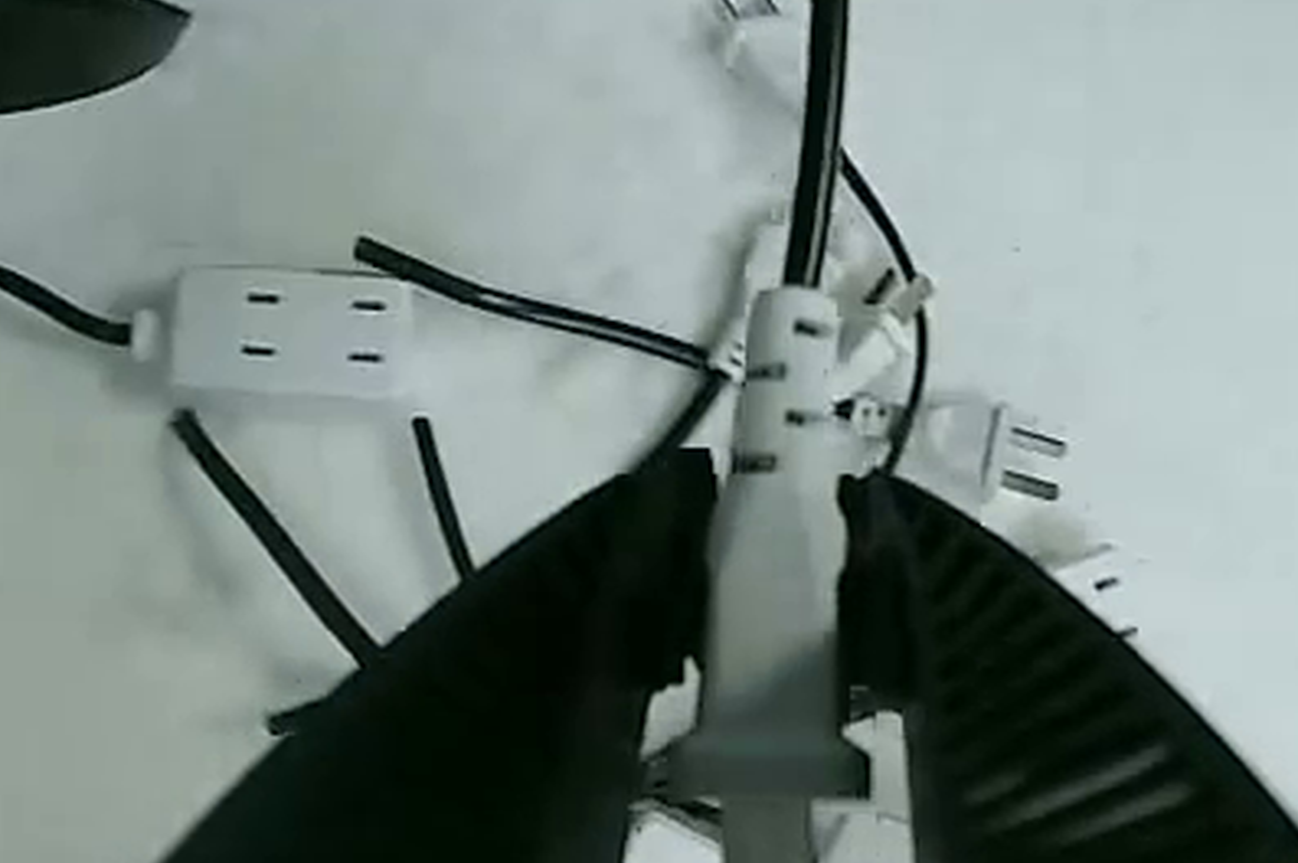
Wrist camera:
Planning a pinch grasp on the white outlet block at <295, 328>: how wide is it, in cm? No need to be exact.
about 3 cm
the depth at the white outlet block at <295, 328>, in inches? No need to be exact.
about 12 in
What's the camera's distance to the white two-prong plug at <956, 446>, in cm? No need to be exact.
about 36 cm
